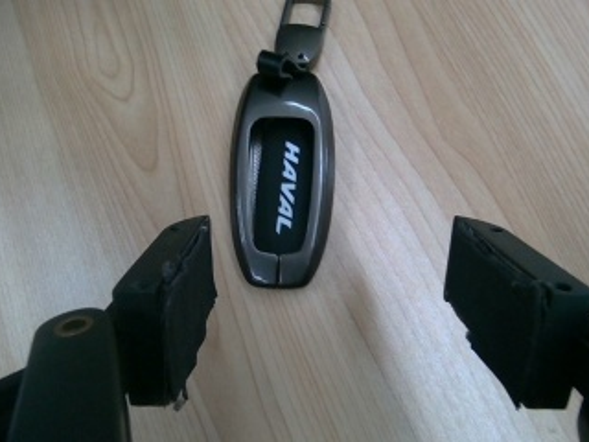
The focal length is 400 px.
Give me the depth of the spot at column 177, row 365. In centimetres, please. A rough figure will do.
Looks like 7 centimetres.
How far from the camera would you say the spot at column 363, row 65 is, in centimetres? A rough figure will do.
Roughly 18 centimetres.
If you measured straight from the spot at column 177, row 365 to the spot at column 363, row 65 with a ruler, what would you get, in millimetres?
Somewhere around 156 millimetres.
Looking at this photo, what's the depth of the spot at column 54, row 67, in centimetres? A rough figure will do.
19 centimetres, roughly.
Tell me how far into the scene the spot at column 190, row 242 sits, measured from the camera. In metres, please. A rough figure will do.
The spot at column 190, row 242 sits about 0.08 metres away.
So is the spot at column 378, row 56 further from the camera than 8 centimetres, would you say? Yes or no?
Yes.
